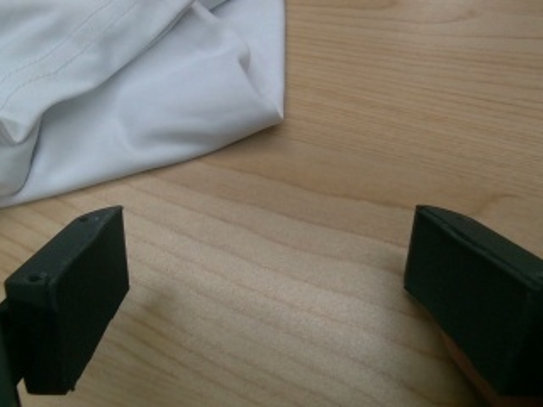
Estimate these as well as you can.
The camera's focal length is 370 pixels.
depth of the spot at x=491, y=370
Measure in m. Roughly is fine. Number only.
Answer: 0.07
Are the camera and the spot at x=27, y=131 separated by more than 0.05 meters? (yes/no)
Answer: yes
Give a pixel on the cloth, and its distance along the optical axis in m. Write not visible for anything that's not in the picture.
Answer: x=46, y=102, 0.12 meters
